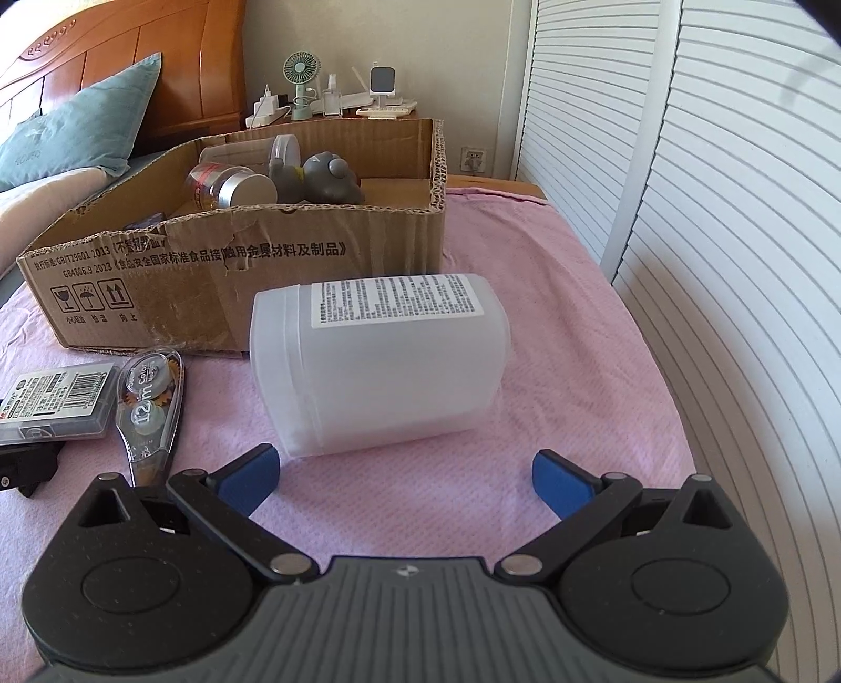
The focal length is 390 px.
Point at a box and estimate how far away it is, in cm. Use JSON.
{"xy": [237, 284], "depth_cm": 15.6}
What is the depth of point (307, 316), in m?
0.118
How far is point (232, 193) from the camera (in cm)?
22.9
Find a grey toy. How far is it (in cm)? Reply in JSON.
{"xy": [326, 179], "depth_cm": 26.5}
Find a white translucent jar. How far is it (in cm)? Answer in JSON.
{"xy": [379, 368], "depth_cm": 12.0}
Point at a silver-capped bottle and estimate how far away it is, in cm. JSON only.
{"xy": [232, 187], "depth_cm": 23.0}
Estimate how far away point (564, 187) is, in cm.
79.2
